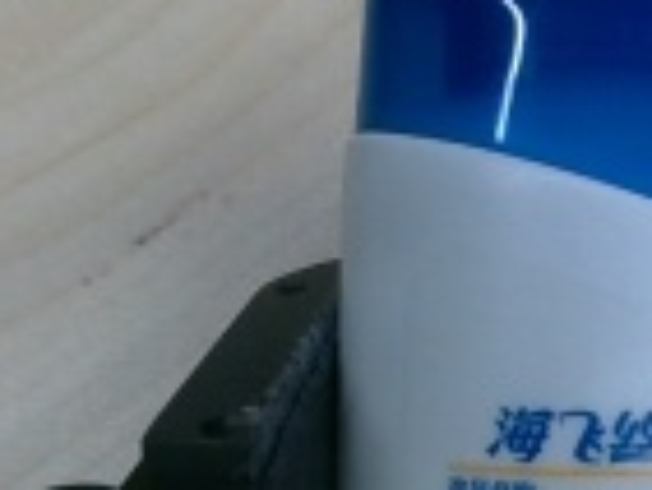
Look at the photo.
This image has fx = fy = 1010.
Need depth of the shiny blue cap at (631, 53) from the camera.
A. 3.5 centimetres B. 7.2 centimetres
B. 7.2 centimetres
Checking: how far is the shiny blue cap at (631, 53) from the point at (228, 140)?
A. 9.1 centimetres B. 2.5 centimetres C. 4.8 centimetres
A. 9.1 centimetres
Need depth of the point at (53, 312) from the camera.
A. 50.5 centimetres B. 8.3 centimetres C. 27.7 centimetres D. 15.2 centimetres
D. 15.2 centimetres
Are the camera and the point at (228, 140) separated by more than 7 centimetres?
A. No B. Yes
B. Yes
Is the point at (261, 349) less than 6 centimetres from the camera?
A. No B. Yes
A. No
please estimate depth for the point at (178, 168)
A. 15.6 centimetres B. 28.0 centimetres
A. 15.6 centimetres
